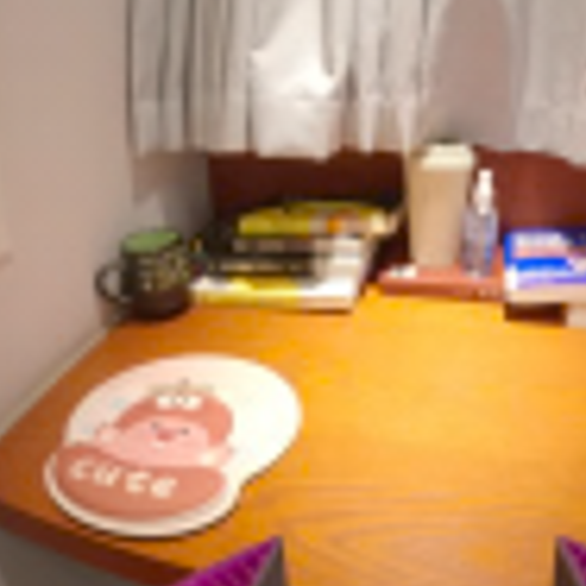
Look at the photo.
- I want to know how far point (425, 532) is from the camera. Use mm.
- 350 millimeters
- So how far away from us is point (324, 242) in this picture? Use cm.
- 69.6 centimeters
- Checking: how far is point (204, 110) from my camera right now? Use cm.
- 66.2 centimeters
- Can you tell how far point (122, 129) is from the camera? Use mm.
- 668 millimeters
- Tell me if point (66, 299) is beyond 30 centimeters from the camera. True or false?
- true
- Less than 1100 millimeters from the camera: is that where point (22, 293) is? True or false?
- true
